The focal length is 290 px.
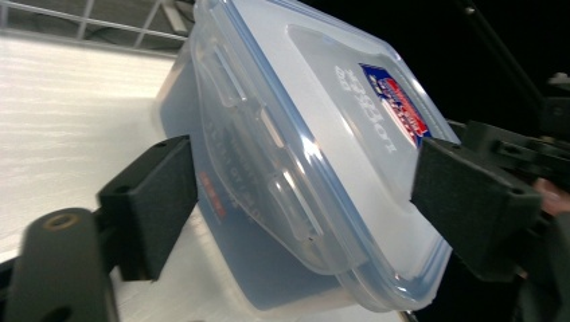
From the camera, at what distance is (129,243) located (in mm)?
73

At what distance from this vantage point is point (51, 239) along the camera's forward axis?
0.06 m

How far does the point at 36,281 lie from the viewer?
0.05m

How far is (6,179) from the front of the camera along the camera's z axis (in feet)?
0.58

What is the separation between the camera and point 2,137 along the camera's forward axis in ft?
0.61

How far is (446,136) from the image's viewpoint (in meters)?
0.26
